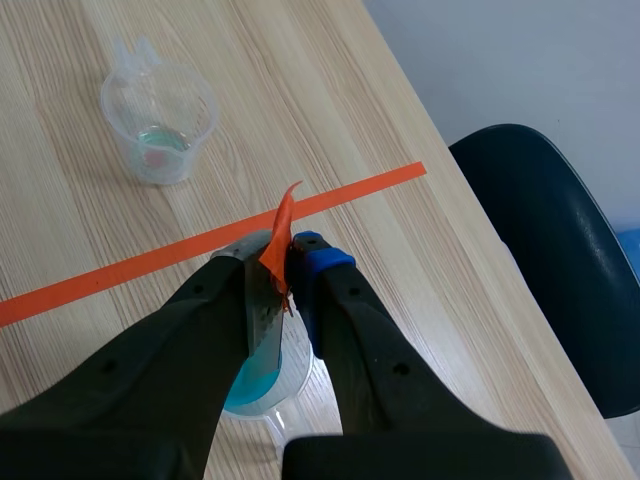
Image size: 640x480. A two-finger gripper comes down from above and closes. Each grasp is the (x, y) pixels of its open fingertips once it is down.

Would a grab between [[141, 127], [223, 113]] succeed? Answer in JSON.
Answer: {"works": true}

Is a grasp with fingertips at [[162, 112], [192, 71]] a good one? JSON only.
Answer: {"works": true}

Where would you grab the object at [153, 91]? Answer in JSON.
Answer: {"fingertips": [[109, 63], [171, 133]]}

